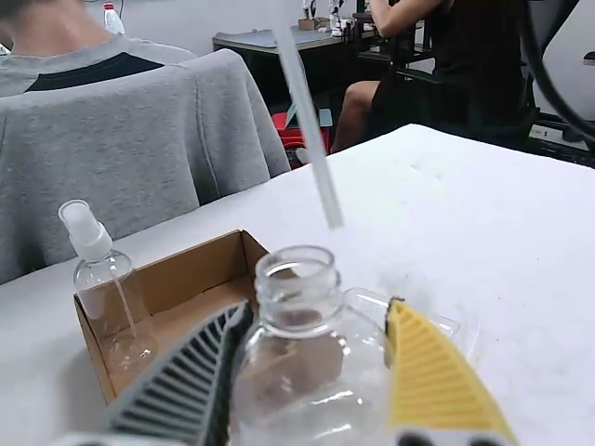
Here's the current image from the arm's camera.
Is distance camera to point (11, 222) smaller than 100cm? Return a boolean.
True
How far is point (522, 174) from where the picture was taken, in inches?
23.0in
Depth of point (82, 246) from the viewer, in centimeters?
28.0cm
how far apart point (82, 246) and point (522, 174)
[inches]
21.8in
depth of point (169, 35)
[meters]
2.353m
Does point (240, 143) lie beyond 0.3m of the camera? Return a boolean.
True
